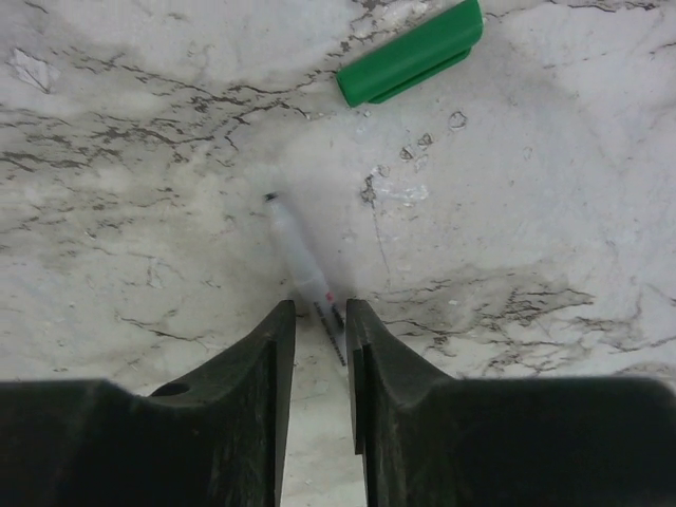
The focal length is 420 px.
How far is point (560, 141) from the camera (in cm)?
14.0
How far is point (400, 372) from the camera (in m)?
0.08
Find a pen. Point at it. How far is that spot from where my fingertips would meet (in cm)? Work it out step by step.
Where the fingertips would meet: at (320, 306), depth: about 14.9 cm
Pen: at (308, 277), depth: about 14.8 cm
Forward = object depth - fingertip depth = 14.8 - 14.9 = -0.1 cm
Right of the fingertips: about -0.4 cm
Down from the fingertips: about -1.1 cm
Total distance = sqrt(forward^2 + right^2 + down^2) = sqrt((-0.1)^2 + (-0.4)^2 + (-1.1)^2) = 1.2 cm
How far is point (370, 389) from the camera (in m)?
0.07
